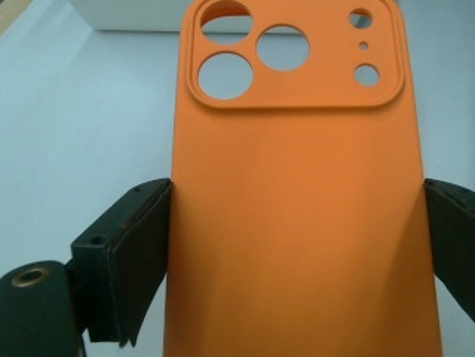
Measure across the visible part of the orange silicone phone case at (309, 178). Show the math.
True span ≈ 6.6 cm
Opposite edges: (172, 178), (422, 178)
Apparent span = 422 - 172 = 250 px
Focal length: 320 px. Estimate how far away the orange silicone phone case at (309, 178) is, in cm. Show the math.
Distance from the camera = focal length * true span / apparent span = 320 * 6.6 / 250 = 8.4 cm
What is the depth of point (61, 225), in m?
0.218
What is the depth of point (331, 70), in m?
0.089
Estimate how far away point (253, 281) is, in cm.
7.9
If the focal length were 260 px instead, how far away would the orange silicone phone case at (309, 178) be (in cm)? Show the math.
Distance from the camera = focal length * true span / apparent span = 260 * 6.6 / 250 = 6.9 cm
